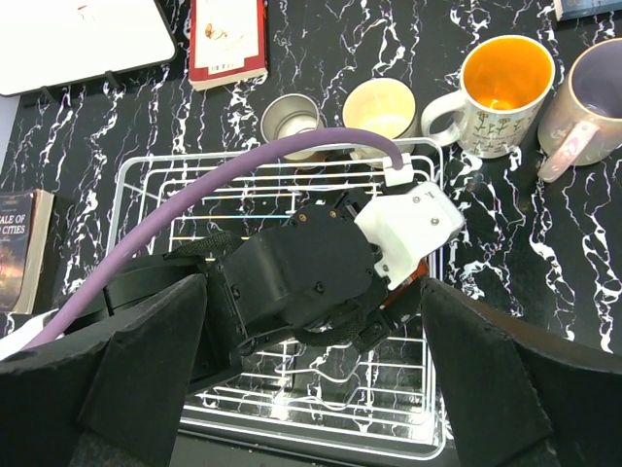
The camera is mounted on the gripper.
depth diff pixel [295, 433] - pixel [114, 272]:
31.6 centimetres
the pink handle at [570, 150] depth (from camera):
36.7 centimetres
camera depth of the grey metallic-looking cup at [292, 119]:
52.8 centimetres
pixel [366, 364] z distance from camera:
47.0 centimetres
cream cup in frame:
yes
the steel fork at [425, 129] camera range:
no steel fork in this image
